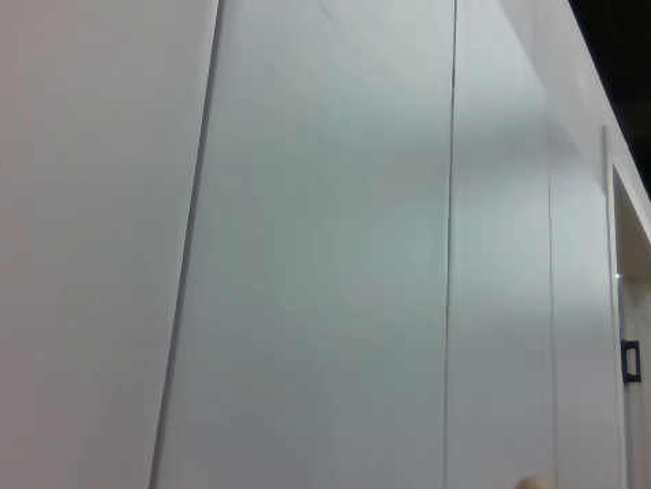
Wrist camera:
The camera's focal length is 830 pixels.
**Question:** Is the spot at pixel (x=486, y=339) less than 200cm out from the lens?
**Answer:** yes

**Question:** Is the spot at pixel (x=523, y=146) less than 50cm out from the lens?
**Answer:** no

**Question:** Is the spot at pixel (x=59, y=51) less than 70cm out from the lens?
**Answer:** yes

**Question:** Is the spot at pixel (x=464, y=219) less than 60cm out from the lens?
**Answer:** no

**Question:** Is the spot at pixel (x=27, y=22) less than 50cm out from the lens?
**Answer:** yes

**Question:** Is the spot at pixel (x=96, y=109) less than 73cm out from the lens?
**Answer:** yes

